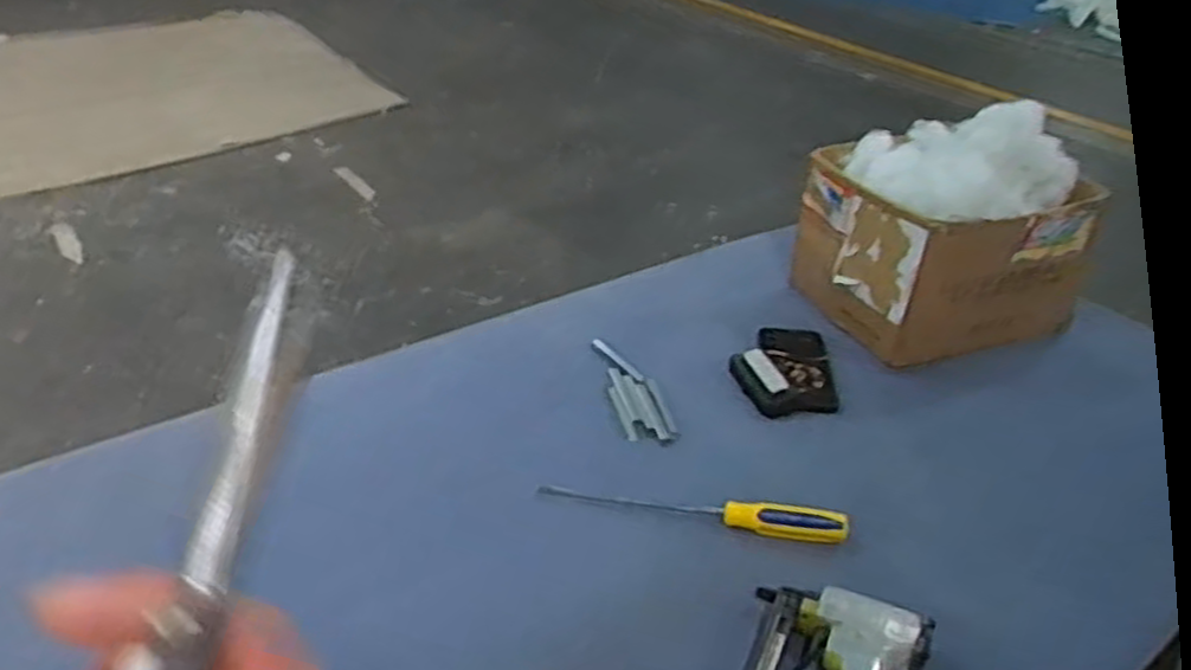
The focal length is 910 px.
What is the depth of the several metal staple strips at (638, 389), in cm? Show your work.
Opposite edges: (595, 338), (640, 439)
Actual size ≈ 12.5 cm
Size in pixels = √((640 − 595)² + (439 − 338)²) = 111 px
Depth = focal length × actual size ÷ size in pixels = 910 × 12.5 ÷ 111 = 102.5 cm
